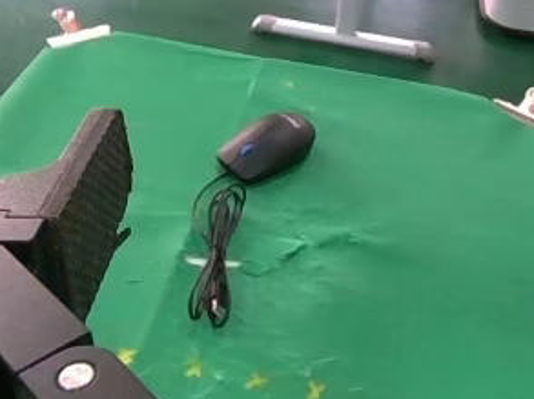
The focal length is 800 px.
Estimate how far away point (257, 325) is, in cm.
63.1
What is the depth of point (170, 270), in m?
0.673
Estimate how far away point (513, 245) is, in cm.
73.0
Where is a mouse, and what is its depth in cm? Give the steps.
Location: (267, 150)
Edges: (225, 173), (310, 122)
Span in pixels = sqrt((310 - 225)^2 + (173 - 122)^2) = 99 px
True span: about 10.0 cm
Depth = focal length * true span / span in pixels = 800 * 10.0 / 99 = 80.8 cm
